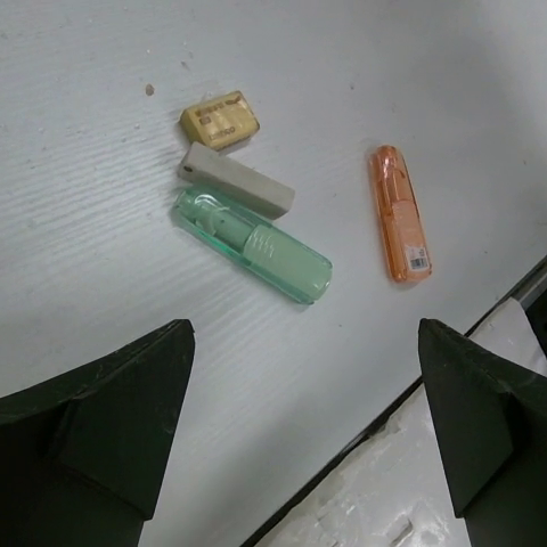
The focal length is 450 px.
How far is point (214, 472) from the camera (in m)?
0.20
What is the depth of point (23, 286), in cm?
17.7
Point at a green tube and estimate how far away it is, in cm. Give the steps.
Position in the image: (221, 222)
Endpoints: (179, 196), (326, 289)
Apparent size = sqrt((326 - 179)**2 + (289 - 196)**2) = 174 px
Actual size ~ 8.5 cm
Depth = focal length * actual size / apparent size = 450 * 8.5 / 174 = 22.0 cm
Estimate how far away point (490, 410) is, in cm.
8.6
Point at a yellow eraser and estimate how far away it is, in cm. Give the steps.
Position in the image: (219, 122)
Endpoints: (187, 135), (249, 109)
Apparent size = sqrt((249 - 187)**2 + (135 - 109)**2) = 67 px
Actual size ~ 3.4 cm
Depth = focal length * actual size / apparent size = 450 * 3.4 / 67 = 22.8 cm
